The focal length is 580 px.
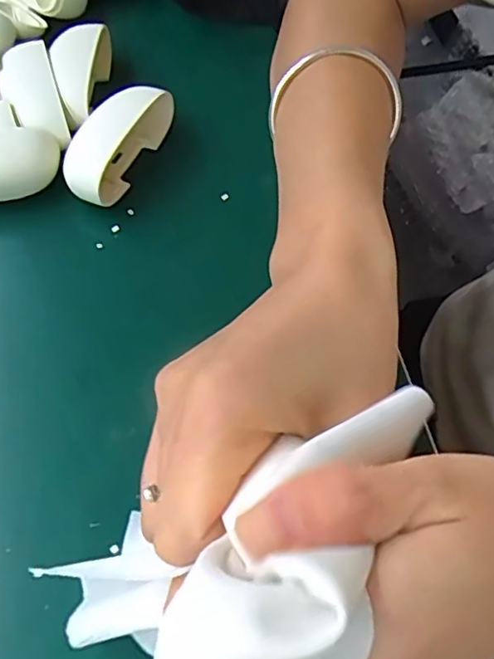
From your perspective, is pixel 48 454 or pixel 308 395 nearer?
pixel 308 395

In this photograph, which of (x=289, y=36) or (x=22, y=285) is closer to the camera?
(x=22, y=285)

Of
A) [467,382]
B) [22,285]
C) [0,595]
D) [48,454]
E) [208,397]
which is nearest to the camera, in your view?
[208,397]

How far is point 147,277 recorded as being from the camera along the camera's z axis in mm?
252

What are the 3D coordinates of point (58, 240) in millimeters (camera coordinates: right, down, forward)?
(-84, -40, 254)

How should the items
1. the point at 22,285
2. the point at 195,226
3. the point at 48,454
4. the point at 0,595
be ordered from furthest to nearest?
1. the point at 195,226
2. the point at 22,285
3. the point at 48,454
4. the point at 0,595

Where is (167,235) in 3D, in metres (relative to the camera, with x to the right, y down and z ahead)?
(-0.037, -0.043, 0.262)

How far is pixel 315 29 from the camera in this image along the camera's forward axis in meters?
0.27

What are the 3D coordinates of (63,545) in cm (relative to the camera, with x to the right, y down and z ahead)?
(-6.1, 7.1, 19.8)

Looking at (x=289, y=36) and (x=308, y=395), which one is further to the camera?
(x=289, y=36)

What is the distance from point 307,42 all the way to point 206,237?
110 mm

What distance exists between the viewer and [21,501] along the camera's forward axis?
20.3cm

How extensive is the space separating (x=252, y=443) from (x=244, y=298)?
0.10 meters

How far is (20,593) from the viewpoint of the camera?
19.1cm

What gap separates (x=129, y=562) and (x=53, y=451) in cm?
4.8

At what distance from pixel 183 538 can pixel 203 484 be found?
0.01 m

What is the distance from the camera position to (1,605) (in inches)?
7.46

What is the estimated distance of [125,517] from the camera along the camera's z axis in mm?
203

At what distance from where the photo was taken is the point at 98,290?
248mm

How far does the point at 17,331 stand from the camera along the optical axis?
235mm

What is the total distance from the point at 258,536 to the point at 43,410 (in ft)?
0.40

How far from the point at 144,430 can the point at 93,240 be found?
0.09 meters

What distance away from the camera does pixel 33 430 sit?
217mm
